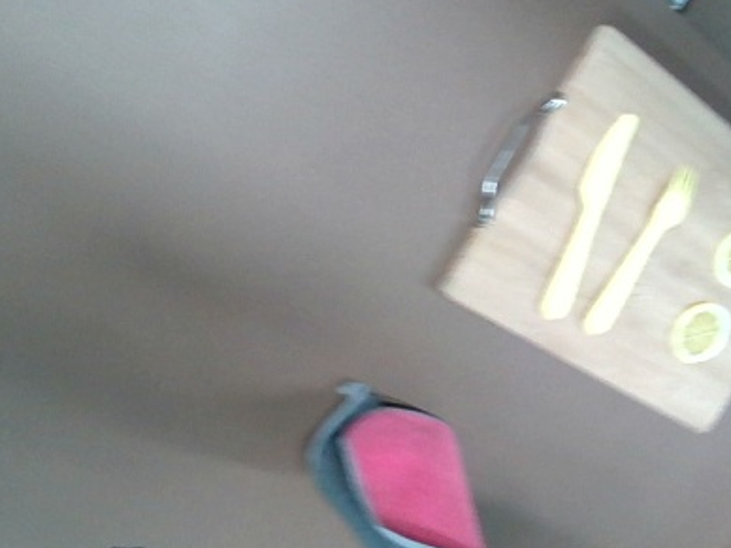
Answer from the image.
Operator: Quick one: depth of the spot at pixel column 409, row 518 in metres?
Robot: about 0.527 m
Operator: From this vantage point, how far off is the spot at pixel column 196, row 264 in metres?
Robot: about 0.524 m
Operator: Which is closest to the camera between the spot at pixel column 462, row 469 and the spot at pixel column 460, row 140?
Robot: the spot at pixel column 460, row 140
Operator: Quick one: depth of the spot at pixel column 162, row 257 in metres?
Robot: about 0.515 m
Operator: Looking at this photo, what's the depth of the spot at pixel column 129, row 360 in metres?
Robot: about 0.531 m
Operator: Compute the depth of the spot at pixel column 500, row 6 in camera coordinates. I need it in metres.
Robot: about 0.526 m
